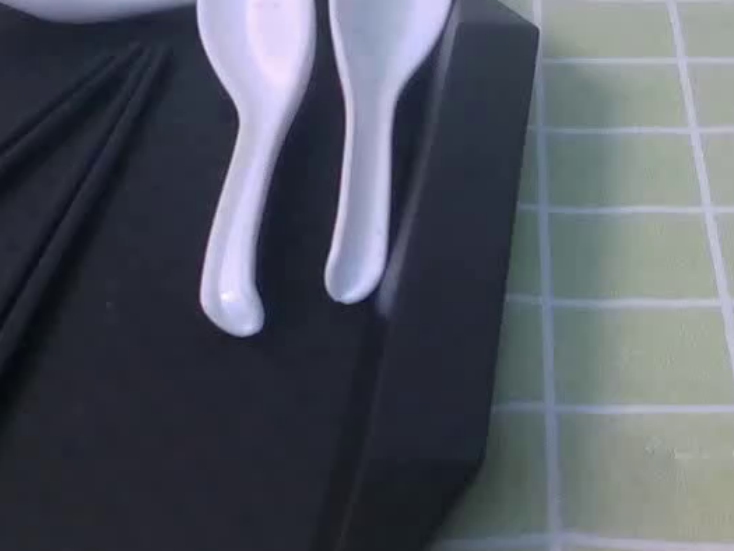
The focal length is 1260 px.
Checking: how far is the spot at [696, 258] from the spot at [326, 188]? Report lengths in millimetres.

111 mm

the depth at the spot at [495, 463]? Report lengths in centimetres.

The spot at [495, 463] sits about 30.7 cm away.

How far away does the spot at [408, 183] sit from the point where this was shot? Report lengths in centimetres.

Approximately 37.0 cm.

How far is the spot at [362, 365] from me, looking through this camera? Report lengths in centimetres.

About 32.5 cm.

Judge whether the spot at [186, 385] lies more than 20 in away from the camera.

Nope.

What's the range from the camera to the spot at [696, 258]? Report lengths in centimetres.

Approximately 35.9 cm.

